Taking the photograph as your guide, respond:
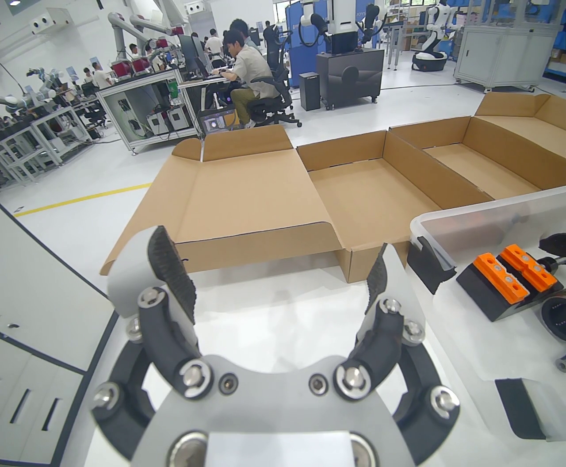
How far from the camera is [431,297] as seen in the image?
0.250 metres

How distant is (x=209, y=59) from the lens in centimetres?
282.4

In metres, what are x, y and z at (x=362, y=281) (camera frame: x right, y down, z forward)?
(0.119, 0.063, 0.283)

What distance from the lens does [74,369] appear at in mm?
791

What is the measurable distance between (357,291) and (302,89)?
12.477ft

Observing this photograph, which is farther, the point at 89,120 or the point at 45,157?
the point at 89,120

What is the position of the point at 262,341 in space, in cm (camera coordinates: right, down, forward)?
(-1.3, 12.6, 24.9)

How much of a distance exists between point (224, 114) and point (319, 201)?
276.4 cm

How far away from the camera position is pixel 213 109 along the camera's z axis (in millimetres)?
2587

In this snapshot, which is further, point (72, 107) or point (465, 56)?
point (72, 107)

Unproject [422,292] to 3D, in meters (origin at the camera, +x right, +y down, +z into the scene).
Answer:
(0.184, 0.072, 0.256)

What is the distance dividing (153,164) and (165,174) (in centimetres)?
264.7

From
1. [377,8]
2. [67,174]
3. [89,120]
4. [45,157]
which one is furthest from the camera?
[89,120]

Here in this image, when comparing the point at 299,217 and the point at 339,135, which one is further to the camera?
the point at 339,135

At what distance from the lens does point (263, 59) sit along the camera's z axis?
2.358 meters

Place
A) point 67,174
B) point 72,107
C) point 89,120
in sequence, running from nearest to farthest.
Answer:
point 67,174 < point 72,107 < point 89,120

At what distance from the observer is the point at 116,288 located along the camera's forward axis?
8.0 centimetres

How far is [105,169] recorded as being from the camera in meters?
2.730

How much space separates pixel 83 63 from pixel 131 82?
12.048 ft

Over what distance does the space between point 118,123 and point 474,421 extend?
391.9cm

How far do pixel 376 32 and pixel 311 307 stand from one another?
4043 millimetres

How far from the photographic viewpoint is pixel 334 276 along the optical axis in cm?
29.6

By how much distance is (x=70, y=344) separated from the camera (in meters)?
0.783
